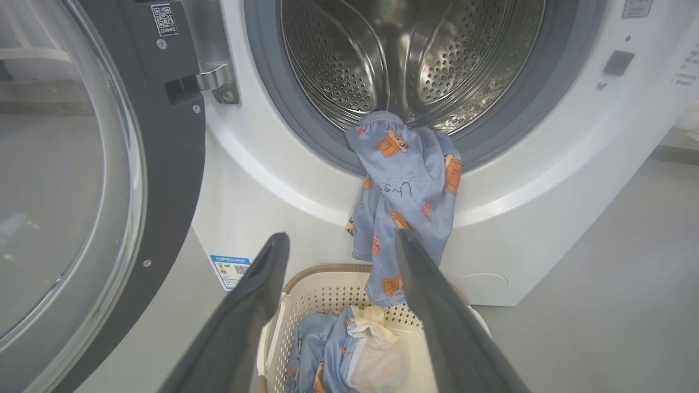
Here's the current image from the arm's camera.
- Tell me how far into the scene the door hinge located at (210, 82) sits, measured from the camera. I need it in inches. Use a full sentence.
- The door hinge located at (210, 82) is at a depth of 9.4 in.
- Tell me: the spot at (556, 80) or the spot at (365, 329), which is nearer the camera? Use a full sentence.
- From the camera's viewpoint, the closer of the spot at (556, 80) and the spot at (365, 329) is the spot at (556, 80).
- I need to know: is the spot at (116, 90) nearer the camera than the spot at (272, 131) is? (yes/no)
- Yes.
